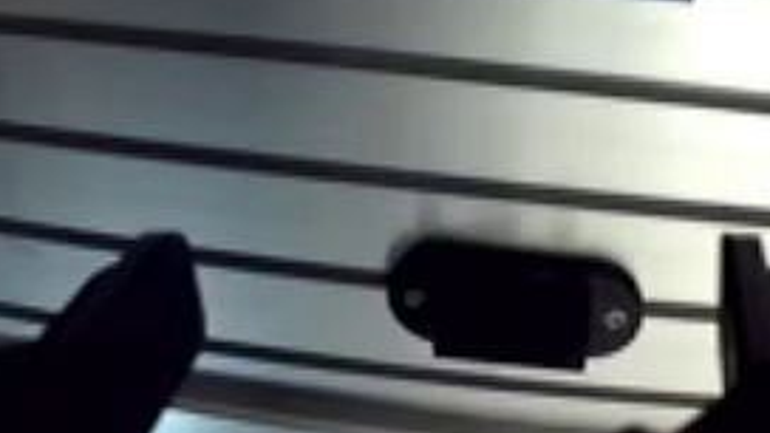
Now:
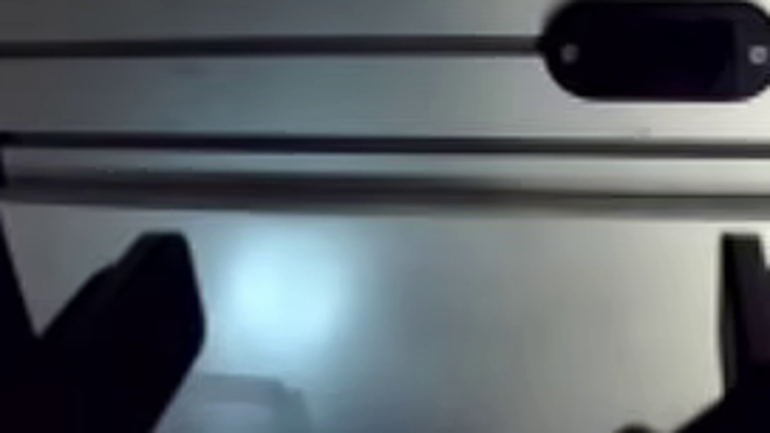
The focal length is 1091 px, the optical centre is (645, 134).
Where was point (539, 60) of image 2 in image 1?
[382, 295]
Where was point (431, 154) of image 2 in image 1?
[271, 362]
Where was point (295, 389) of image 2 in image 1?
out of view
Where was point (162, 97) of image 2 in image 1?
out of view
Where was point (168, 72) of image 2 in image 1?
[4, 249]
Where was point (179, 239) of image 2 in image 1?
on the gripper
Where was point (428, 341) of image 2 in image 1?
out of view
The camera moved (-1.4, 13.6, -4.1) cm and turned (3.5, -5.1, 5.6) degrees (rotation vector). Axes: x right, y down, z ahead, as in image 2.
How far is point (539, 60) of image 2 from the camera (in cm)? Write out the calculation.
Same point in image 1: (382, 295)
Lens distortion: too large to triangulate
Depth by eye ≈ 48.6 cm
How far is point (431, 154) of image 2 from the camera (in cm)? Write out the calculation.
Same point in image 1: (271, 362)
Lens distortion: too large to triangulate
Depth by eye ≈ 50.7 cm
